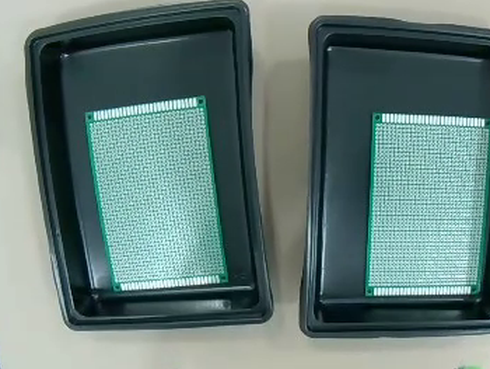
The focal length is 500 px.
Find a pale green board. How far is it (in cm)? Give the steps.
Pixel: (154, 195)
Endpoints: (144, 104), (168, 288)
Apparent size = sqrt((168 - 144)^2 + (288 - 104)^2) = 186 px
Real size: about 12.0 cm
Depth = focal length * real size / apparent size = 500 * 12.0 / 186 = 32.3 cm
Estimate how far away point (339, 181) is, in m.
0.311
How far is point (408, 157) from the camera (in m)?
0.310
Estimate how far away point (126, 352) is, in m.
0.334
